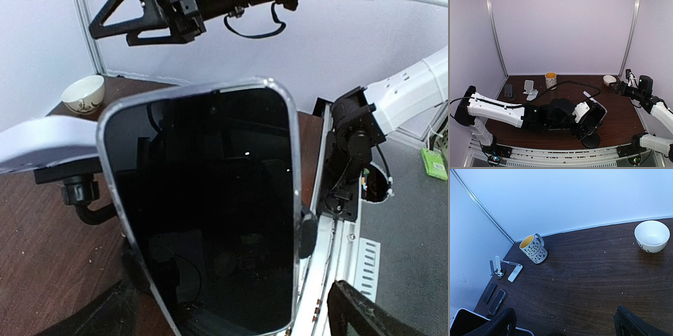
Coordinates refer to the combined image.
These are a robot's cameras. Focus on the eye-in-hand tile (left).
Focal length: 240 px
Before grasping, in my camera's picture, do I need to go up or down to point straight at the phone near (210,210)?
up
